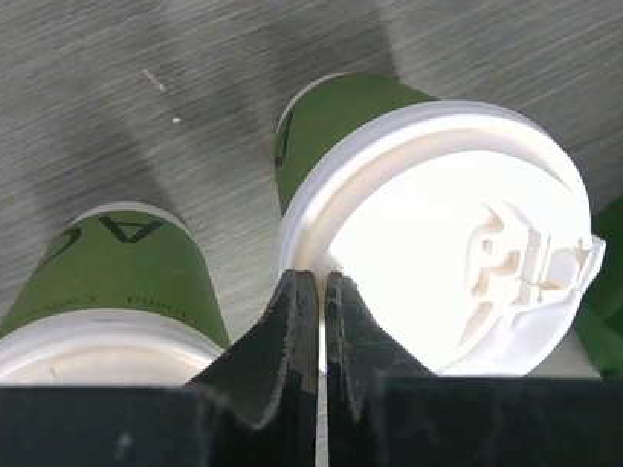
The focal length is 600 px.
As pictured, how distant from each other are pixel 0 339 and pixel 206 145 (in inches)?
4.68

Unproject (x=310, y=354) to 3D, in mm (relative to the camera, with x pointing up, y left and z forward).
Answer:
(-20, 0, 98)

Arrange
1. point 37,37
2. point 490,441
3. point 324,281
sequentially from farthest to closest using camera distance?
point 37,37 → point 324,281 → point 490,441

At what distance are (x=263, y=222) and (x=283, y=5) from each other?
0.093 metres

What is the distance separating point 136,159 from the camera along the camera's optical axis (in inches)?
9.58

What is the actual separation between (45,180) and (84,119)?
0.030m

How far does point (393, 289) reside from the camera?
0.158m

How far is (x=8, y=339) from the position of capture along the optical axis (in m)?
0.149

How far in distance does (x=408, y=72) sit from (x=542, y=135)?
0.366 ft

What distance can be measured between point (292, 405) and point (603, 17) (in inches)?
10.01

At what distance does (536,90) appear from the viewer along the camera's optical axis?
0.266m

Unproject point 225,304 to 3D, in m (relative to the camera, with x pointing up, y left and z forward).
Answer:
(-0.033, 0.040, 0.283)

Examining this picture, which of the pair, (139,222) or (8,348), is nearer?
(8,348)

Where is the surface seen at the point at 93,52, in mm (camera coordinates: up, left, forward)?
(67, 80, 221)

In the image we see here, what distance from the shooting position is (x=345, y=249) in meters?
0.143

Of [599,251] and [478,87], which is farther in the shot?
[478,87]

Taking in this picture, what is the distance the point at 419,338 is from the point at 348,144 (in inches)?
2.30

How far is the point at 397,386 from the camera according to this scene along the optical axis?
1.39 inches

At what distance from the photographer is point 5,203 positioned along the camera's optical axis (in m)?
0.240

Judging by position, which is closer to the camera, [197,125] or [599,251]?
[599,251]

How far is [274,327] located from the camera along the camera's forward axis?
0.344 feet

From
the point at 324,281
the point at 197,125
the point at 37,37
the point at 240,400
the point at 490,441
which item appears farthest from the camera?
the point at 197,125

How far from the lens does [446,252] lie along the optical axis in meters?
0.157
